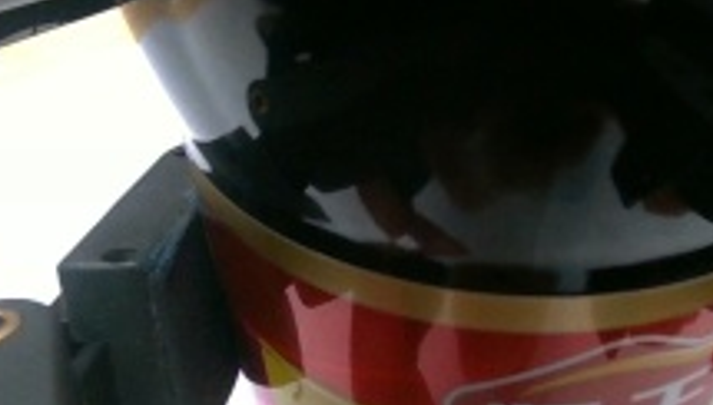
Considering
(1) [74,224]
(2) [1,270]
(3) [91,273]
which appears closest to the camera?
(3) [91,273]

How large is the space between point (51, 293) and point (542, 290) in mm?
279

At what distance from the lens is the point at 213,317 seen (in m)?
0.091

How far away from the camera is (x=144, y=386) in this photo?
0.081 meters

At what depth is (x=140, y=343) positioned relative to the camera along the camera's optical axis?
3.12 inches

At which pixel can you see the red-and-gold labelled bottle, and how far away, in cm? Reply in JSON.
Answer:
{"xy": [502, 396], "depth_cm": 6.9}

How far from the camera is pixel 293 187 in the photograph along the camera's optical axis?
6.4cm

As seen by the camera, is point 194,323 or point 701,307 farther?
point 194,323

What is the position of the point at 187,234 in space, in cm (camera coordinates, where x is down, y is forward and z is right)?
(0.4, 8.5, -1.9)

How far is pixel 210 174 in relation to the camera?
73 mm

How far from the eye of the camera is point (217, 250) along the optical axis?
82 millimetres

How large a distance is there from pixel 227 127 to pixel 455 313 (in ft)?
0.086

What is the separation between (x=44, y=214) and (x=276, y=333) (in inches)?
12.53

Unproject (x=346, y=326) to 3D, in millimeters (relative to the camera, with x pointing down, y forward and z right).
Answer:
(12, 70, -1)

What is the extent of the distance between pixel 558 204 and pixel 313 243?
2.3cm

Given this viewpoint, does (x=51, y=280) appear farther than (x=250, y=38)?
Yes

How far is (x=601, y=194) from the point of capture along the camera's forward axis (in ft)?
0.187

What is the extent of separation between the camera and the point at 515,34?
0.050m
